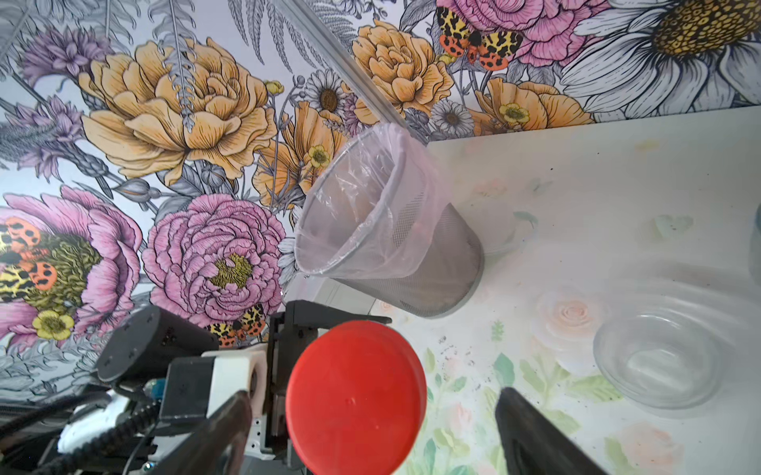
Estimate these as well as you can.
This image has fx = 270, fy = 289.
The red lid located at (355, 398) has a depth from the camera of 12.0 cm.
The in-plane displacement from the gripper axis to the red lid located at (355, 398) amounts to 0.9 cm to the left and 2.2 cm down.
